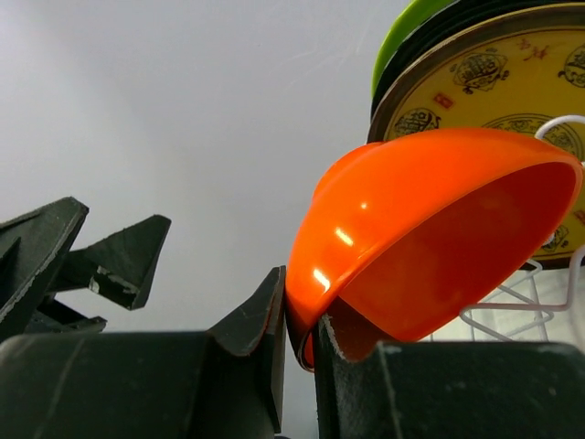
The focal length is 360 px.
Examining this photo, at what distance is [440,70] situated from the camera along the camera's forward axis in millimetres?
161

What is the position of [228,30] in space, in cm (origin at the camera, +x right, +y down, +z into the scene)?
(-9.2, -24.8, 45.5)

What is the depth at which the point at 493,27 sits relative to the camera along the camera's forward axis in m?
0.14

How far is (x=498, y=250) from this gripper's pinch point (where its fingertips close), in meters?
0.09

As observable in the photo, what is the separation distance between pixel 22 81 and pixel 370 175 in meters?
0.54

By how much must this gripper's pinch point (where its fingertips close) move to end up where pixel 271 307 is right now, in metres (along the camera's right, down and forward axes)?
(-0.007, 0.006, -0.047)

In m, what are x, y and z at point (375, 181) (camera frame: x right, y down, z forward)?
(0.020, -0.012, 0.097)

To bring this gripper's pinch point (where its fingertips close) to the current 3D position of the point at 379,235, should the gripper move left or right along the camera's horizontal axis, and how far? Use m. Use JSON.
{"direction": "right", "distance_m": 0.021}

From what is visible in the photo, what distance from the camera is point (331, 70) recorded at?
1.563 ft

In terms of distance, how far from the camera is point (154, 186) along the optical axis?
0.49 metres

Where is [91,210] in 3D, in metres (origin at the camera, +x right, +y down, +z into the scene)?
(-0.287, -0.020, 0.491)

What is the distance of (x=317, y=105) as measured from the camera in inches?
19.11

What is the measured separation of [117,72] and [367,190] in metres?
0.48

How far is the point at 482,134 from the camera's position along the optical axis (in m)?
0.10

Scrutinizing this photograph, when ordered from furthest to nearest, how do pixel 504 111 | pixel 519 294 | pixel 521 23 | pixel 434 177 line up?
pixel 519 294 → pixel 504 111 → pixel 521 23 → pixel 434 177

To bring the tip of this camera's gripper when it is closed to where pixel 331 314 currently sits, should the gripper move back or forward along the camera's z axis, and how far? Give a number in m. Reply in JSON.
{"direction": "back", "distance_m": 0.051}

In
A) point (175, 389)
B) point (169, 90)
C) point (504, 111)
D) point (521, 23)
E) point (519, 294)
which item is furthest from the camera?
point (169, 90)

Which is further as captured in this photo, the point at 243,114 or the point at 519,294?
the point at 243,114

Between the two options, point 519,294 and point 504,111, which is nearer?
point 504,111

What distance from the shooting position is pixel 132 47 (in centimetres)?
45.0

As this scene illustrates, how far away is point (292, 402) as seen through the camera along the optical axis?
60.3 cm

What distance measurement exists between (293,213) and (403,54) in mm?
350

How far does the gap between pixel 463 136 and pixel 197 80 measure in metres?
0.44

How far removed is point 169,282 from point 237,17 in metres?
0.37

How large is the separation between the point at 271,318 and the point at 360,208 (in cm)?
3.7

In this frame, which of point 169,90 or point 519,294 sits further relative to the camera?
point 169,90

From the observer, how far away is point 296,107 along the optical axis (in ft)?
1.59
